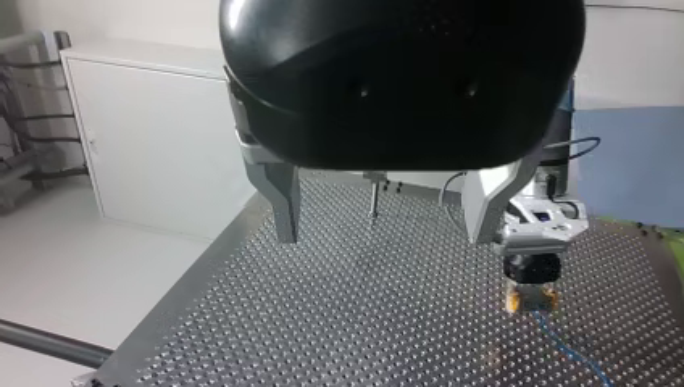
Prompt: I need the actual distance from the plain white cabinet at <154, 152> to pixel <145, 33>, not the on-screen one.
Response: 17.4 in.

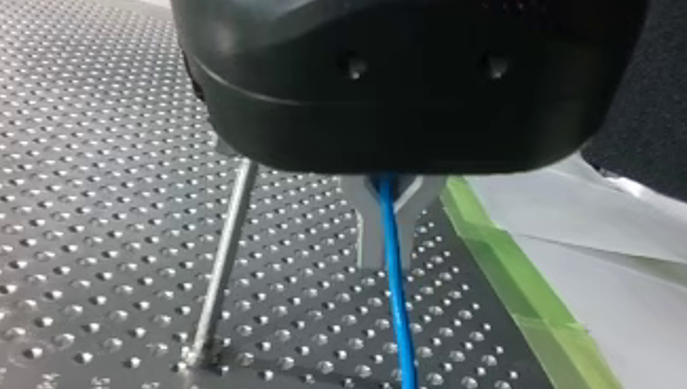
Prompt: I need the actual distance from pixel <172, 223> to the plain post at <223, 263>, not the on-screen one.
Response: 5.1 in.

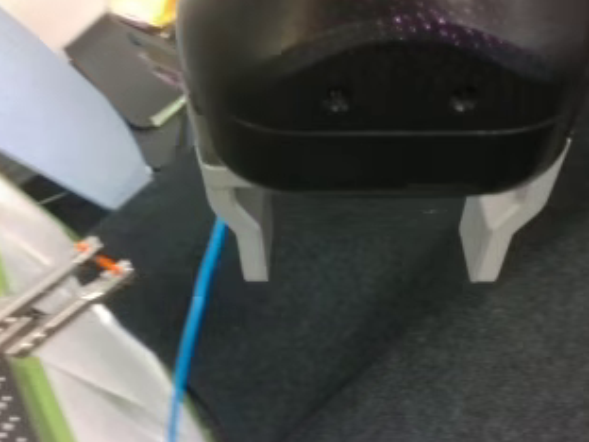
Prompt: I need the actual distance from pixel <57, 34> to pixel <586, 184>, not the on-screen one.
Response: 48.1 in.

